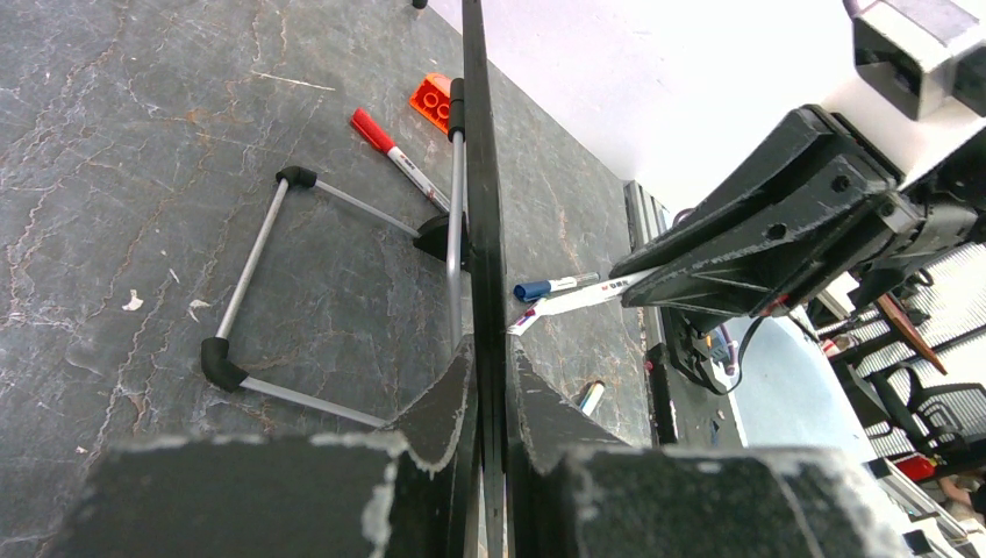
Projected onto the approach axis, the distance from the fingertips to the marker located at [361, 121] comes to 0.268 metres.
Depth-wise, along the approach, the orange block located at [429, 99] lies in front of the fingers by 0.358 metres.
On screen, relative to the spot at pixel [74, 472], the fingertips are higher.
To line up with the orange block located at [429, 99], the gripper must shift left.
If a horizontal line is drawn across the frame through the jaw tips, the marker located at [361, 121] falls above it.
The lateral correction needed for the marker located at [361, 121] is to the left.
